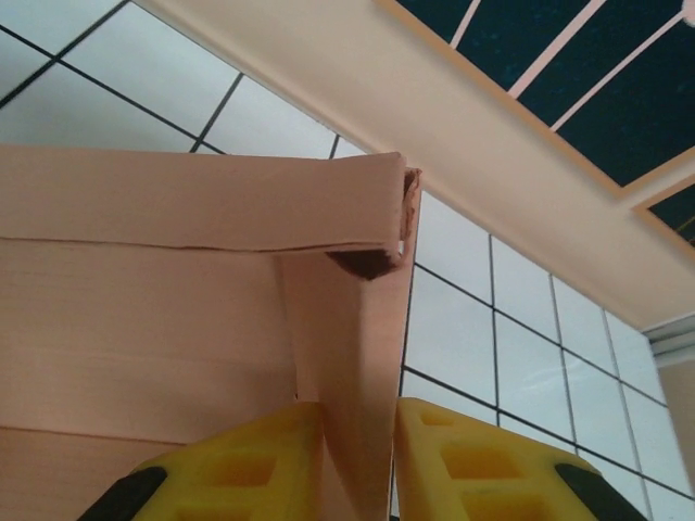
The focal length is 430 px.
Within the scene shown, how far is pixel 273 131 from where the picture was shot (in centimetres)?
35.8

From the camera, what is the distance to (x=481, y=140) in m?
0.421

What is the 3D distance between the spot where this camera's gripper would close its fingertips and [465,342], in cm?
29.5

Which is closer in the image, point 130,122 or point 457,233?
point 130,122

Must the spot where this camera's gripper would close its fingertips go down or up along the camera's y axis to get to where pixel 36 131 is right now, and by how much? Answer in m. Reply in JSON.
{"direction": "up", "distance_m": 0.113}

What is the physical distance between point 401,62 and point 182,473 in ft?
1.259

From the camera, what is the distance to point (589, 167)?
1.396ft

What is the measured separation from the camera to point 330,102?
41.0cm

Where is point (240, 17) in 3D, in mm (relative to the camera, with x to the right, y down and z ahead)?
(-92, -214, 369)

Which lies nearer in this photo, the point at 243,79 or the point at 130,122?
the point at 130,122

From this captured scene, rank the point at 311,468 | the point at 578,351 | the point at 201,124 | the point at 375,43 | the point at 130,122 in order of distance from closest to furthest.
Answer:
1. the point at 311,468
2. the point at 130,122
3. the point at 201,124
4. the point at 375,43
5. the point at 578,351

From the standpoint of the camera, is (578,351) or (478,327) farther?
(578,351)

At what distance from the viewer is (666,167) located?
1.354ft

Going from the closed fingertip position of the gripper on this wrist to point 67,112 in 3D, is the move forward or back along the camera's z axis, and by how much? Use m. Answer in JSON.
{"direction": "forward", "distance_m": 0.173}

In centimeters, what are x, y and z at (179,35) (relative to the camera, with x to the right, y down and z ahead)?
(-13.8, -19.0, 35.1)

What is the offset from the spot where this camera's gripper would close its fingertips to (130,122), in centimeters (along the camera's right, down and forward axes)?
(-14.8, -13.1, 19.5)

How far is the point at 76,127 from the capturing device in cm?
26.4

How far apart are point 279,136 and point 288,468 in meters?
0.331

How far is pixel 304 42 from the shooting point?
14.83 inches

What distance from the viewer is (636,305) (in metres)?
0.567

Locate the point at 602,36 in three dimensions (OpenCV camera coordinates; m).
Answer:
(0.202, -0.181, 0.336)

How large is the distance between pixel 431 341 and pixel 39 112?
0.311 m

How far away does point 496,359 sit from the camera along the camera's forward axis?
38.1cm

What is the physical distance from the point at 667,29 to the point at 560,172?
14.1cm

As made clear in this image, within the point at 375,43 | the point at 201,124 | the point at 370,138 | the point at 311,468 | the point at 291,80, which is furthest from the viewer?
the point at 370,138

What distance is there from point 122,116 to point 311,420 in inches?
11.11

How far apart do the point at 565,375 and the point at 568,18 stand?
1.054ft
